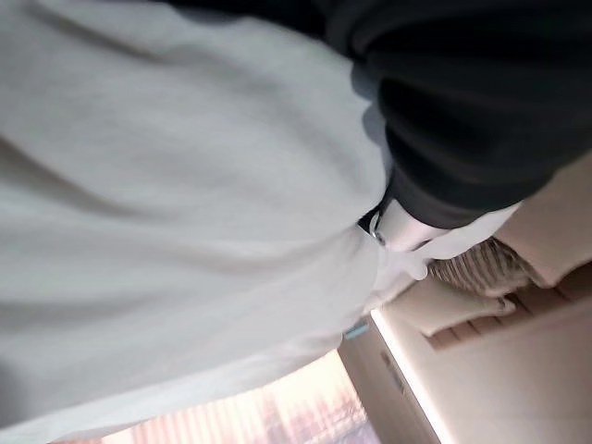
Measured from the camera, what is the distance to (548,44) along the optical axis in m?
0.059

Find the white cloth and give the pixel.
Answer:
(166, 203)

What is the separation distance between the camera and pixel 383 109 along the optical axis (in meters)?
0.099

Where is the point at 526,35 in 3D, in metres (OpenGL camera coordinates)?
(0.046, 0.041, -0.059)

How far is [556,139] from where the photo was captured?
10.6cm

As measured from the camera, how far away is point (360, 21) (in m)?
0.082

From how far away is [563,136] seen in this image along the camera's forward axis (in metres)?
0.102

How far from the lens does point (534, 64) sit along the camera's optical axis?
0.259 feet

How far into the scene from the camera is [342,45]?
0.310 feet

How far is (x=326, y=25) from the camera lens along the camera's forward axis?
90mm

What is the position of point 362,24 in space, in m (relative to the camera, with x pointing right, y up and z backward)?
(0.017, 0.061, -0.083)
